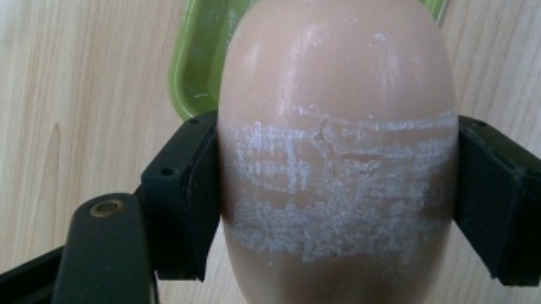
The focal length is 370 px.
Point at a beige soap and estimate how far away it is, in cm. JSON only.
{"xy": [338, 111], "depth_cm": 6.5}
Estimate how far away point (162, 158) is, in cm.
7.0
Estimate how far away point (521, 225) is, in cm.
6.4
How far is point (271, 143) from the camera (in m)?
0.07
